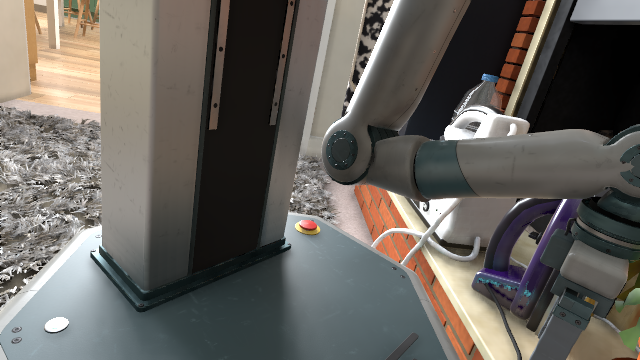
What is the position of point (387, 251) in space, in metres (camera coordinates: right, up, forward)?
(0.194, -0.206, 1.109)

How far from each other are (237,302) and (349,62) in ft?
4.980

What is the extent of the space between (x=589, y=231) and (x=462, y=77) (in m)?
0.931

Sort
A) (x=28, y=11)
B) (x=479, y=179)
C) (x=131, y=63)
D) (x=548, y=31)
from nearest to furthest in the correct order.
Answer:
(x=131, y=63), (x=479, y=179), (x=548, y=31), (x=28, y=11)

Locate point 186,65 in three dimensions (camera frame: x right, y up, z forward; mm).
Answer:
(-133, 114, 385)

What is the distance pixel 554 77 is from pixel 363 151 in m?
0.772

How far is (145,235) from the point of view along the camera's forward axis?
0.430m

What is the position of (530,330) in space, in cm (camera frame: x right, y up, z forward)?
(34.8, -24.9, 63.7)

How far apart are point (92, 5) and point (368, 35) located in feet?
19.779

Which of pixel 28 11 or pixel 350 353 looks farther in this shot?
pixel 28 11

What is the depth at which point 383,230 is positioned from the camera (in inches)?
46.14

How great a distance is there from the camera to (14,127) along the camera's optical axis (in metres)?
1.491

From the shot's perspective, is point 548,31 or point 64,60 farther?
point 64,60

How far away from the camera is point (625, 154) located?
347 mm

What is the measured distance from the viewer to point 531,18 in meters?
1.088

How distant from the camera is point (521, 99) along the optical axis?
106.1 centimetres

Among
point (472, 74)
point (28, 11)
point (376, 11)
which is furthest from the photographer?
point (28, 11)

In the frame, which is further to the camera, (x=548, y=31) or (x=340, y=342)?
(x=548, y=31)

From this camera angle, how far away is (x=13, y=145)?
1.364m

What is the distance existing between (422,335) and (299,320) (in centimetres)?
16.5

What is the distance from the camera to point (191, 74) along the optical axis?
0.393 metres

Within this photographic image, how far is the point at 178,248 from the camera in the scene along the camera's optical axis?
469 mm

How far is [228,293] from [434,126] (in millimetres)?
968
